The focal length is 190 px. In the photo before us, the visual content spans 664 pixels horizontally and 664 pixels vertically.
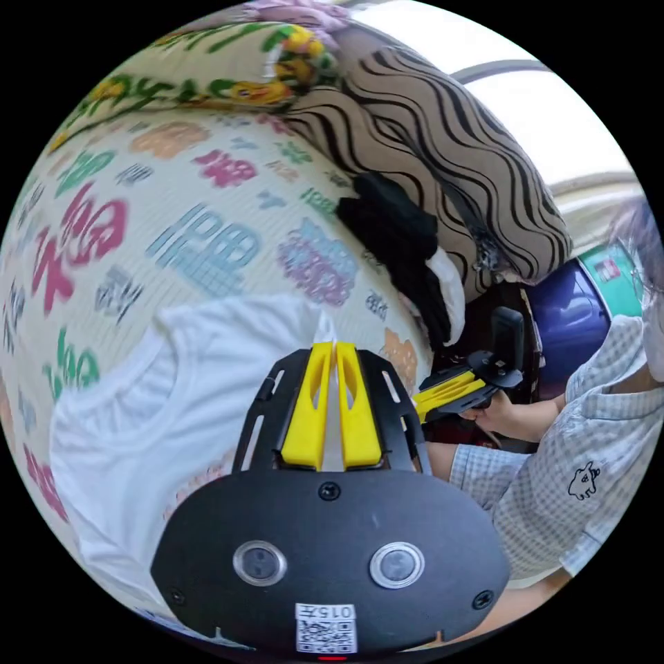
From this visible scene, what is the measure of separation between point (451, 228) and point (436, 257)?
0.282 meters

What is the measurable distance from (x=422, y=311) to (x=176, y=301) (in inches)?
23.32

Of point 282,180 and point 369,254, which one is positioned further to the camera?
point 369,254

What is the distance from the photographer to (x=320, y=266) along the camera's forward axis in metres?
0.387

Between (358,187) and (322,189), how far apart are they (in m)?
0.121

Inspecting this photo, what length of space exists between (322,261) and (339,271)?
4.9 cm

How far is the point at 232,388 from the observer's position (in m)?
0.227

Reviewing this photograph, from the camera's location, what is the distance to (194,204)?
0.235m

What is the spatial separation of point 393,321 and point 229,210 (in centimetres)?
47.0

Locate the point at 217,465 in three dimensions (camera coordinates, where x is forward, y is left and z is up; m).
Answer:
(0.184, 0.147, -0.158)

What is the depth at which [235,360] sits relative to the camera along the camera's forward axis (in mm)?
240

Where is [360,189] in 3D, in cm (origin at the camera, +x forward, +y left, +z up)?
(39.3, -6.1, 36.9)

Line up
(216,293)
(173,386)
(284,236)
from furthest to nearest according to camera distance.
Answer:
1. (284,236)
2. (216,293)
3. (173,386)

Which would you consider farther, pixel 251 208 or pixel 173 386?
pixel 251 208

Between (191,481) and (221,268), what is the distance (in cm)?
30.6

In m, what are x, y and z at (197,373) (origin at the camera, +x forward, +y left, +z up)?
(0.209, 0.176, -0.044)

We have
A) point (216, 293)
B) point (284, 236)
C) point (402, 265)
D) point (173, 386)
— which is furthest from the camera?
point (402, 265)

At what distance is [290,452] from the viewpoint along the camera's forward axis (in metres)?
0.061

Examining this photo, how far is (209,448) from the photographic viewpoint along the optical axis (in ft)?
0.622

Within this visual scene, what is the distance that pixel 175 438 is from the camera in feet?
0.553

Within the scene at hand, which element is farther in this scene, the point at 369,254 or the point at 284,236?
the point at 369,254

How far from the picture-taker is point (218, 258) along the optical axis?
25.9 centimetres

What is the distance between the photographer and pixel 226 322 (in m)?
0.245
